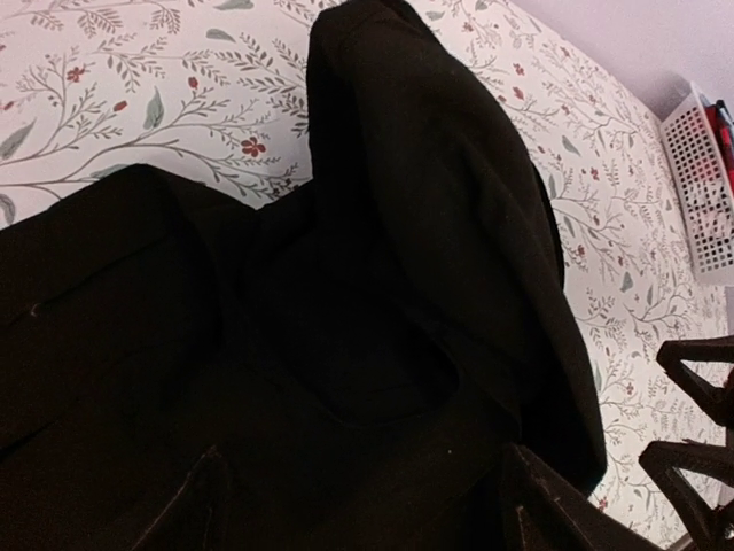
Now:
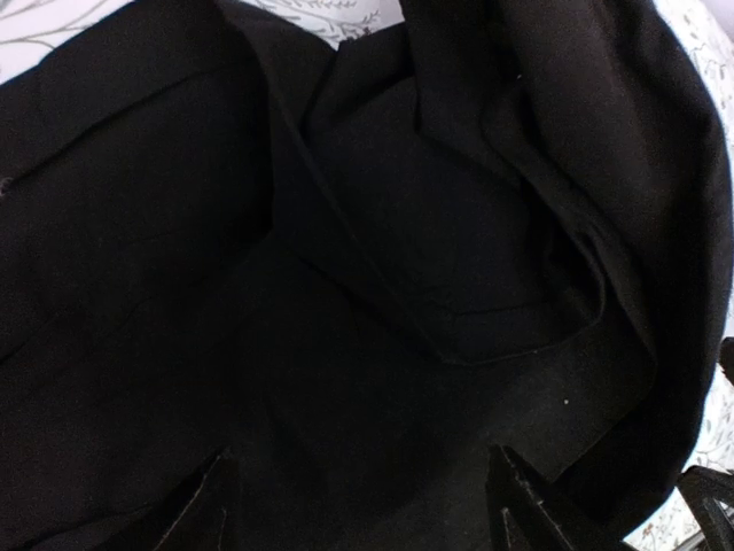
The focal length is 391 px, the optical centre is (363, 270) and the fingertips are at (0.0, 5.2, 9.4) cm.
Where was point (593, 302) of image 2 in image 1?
[456, 384]
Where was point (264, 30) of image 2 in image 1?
[209, 215]
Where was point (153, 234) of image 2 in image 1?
[144, 346]
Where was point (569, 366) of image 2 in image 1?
[451, 426]
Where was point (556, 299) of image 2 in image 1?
[431, 378]
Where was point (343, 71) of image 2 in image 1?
[265, 233]
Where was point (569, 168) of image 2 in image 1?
[428, 296]
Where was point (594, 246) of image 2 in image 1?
[450, 347]
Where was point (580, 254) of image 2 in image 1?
[442, 351]
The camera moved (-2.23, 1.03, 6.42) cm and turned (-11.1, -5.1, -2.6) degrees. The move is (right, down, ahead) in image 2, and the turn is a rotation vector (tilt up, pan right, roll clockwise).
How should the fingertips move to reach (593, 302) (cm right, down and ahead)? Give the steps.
Same point in image 1: (456, 384)
Lens distortion: too large to triangulate
Depth by eye ≈ 12.4 cm
Right of the camera ≈ 8.3 cm
Down from the camera ≈ 1.2 cm
Offset = (right, down, depth) - fingertips = (8.3, 1.2, 12.4) - (0.0, 5.2, 9.4) = (8.3, -4.0, 3.0) cm
Is that point where the fingertips would close? no
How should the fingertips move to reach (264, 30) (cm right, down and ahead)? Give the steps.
Same point in image 1: (209, 215)
Lens distortion: too large to triangulate
Depth by eye ≈ 9.5 cm
Right of the camera ≈ -2.8 cm
Down from the camera ≈ -6.8 cm
Offset = (right, down, depth) - fingertips = (-2.8, -6.8, 9.5) - (0.0, 5.2, 9.4) = (-2.8, -12.0, 0.1) cm
Is that point where the fingertips would close? no
